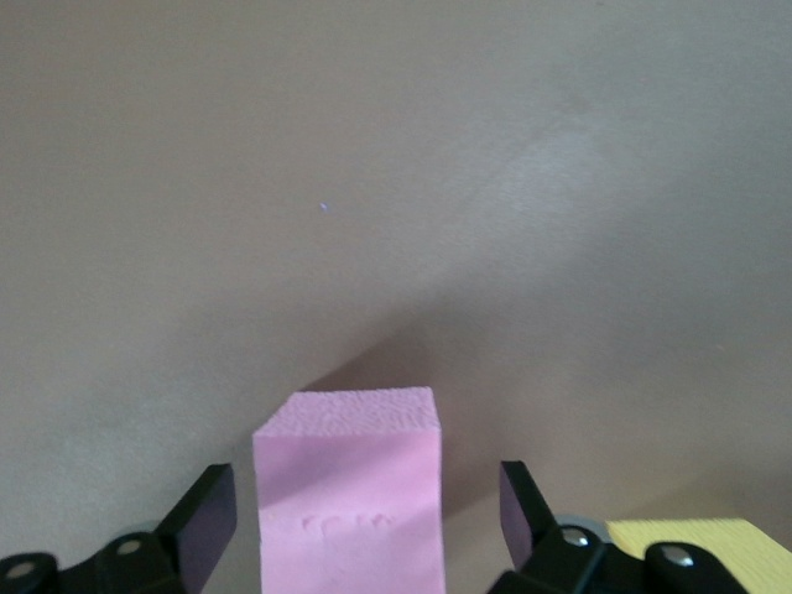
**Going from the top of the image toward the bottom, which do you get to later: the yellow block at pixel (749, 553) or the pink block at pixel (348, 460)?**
the yellow block

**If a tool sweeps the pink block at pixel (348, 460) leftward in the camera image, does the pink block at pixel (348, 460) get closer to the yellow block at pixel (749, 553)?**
no

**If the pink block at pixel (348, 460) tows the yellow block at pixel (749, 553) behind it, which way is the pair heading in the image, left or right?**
left

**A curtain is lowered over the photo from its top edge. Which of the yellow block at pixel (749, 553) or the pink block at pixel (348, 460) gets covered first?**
the pink block

